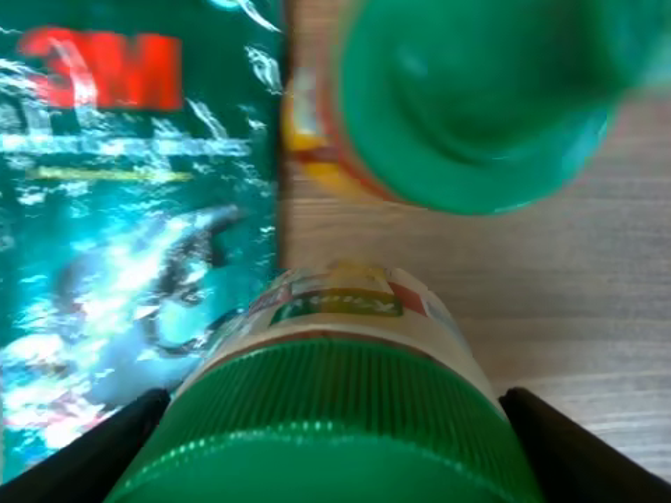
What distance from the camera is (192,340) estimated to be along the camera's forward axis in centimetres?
20.8

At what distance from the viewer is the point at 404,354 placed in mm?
82

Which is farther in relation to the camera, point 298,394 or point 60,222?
point 60,222

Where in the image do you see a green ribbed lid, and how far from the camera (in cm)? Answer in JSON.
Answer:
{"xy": [337, 405], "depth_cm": 6.7}

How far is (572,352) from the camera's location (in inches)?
9.54

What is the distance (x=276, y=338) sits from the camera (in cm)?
8.4

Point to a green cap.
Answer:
(478, 97)

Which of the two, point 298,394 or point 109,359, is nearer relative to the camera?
point 298,394

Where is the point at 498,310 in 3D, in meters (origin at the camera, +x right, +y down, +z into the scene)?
(0.084, 0.031, 0.234)

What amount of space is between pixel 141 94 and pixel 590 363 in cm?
25.9

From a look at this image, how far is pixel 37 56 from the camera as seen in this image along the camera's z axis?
18.0 cm

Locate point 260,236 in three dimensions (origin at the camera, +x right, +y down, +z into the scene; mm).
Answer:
(-34, -7, 209)

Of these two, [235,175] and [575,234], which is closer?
[235,175]

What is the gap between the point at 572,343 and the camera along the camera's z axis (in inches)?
9.49

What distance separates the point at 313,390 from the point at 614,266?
22.1 cm

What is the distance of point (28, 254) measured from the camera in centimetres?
19.7

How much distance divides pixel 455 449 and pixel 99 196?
18.2cm

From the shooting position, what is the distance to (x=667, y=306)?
0.787ft

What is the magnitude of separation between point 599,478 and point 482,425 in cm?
1.7
